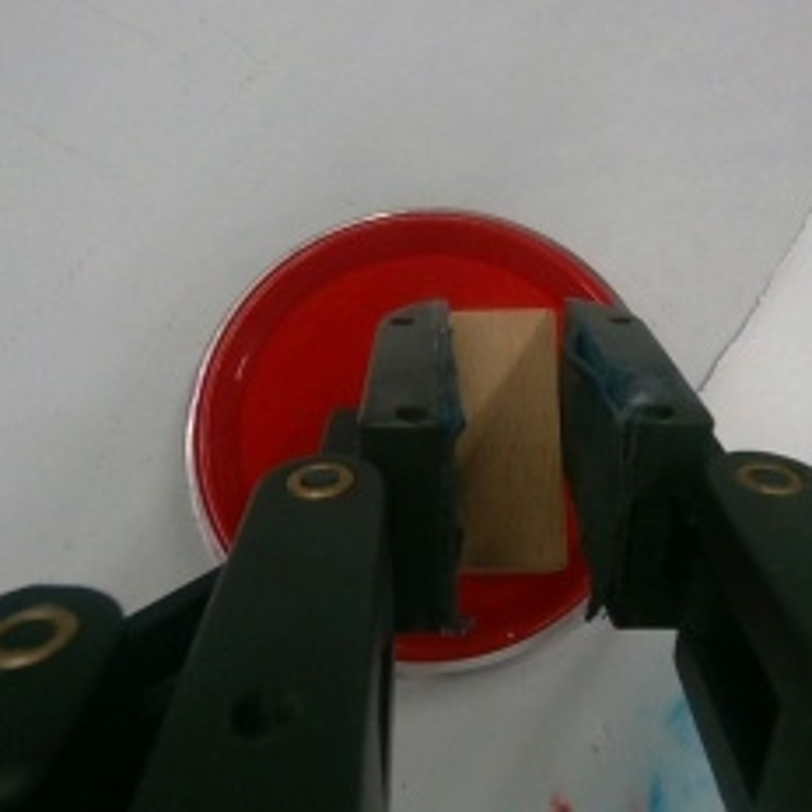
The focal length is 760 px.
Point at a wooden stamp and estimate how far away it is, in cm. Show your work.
Location: (505, 432)
Edges: (502, 308), (516, 573)
Size in pixels = √((516 - 502)² + (573 - 308)²) = 265 px
Physical size ≈ 3.6 cm
Depth = focal length × physical size / size in pixels = 760 × 3.6 / 265 = 10.3 cm
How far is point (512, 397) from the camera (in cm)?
10.1
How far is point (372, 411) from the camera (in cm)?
8.3
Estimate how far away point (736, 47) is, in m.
0.158
